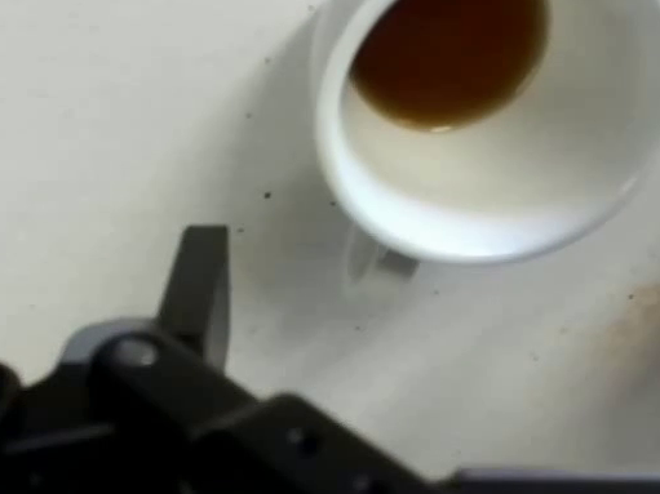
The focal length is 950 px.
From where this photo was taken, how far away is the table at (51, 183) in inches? The z-distance from the camera to the table at (51, 183) is 8.0 inches.
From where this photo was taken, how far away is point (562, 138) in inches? The z-distance from the camera to point (562, 138) is 7.2 inches.
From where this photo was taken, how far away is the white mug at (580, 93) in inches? The z-distance from the camera to the white mug at (580, 93) is 7.1 inches.
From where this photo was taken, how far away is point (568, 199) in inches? The z-distance from the camera to point (568, 199) is 6.9 inches.
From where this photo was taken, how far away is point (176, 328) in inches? The z-distance from the camera to point (176, 328) is 5.0 inches.
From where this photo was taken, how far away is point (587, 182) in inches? The z-distance from the camera to point (587, 182) is 6.9 inches.
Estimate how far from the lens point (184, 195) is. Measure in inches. The distance between the lens and point (184, 195) is 8.2 inches.
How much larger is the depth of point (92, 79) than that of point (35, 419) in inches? The front-to-back separation from point (35, 419) back to point (92, 79) is 3.1 inches.
